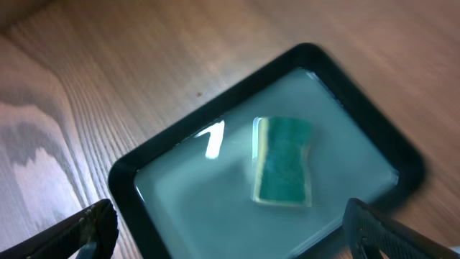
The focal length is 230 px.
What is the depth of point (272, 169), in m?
0.233
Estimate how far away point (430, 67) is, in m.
0.280
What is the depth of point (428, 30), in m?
0.294
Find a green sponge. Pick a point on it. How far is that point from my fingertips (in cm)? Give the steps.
Where the fingertips would meet: at (228, 212), depth: about 9.5 cm
Green sponge: at (282, 134), depth: about 24.0 cm
Forward = object depth - fingertip depth = 24.0 - 9.5 = 14.5 cm
Right of the fingertips: about 5.4 cm
Down from the fingertips: about -3.0 cm
Total distance = sqrt(forward^2 + right^2 + down^2) = sqrt(14.5^2 + 5.4^2 + (-3.0)^2) = 15.8 cm
